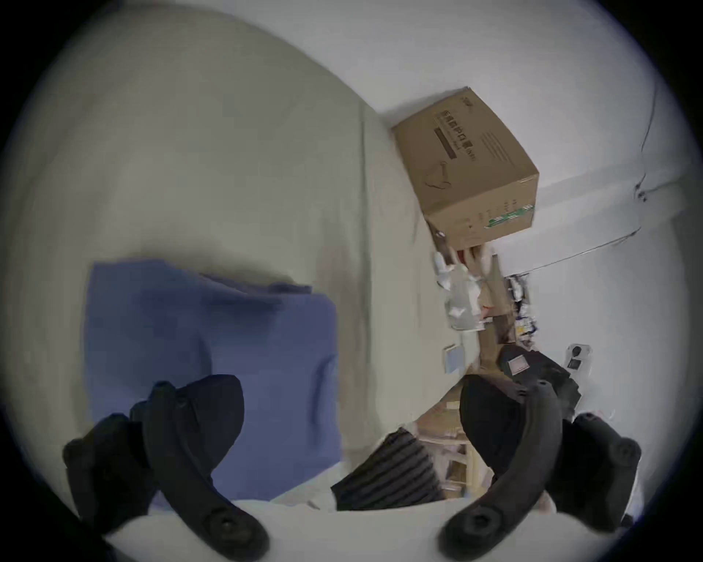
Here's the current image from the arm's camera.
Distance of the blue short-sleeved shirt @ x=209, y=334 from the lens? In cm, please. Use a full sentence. Relative to the camera, the blue short-sleeved shirt @ x=209, y=334 sits at a depth of 10.2 cm.
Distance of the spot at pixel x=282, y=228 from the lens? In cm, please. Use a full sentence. Relative to the camera, the spot at pixel x=282, y=228 sits at a depth of 23.2 cm.
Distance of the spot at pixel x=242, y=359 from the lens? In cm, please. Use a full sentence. Relative to the camera, the spot at pixel x=242, y=359 sits at a depth of 11.6 cm.
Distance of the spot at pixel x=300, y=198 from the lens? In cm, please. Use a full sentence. Relative to the camera, the spot at pixel x=300, y=198 sits at a depth of 26.5 cm.
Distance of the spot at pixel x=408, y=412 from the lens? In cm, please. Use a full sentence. Relative to the camera, the spot at pixel x=408, y=412 sits at a depth of 33.2 cm.
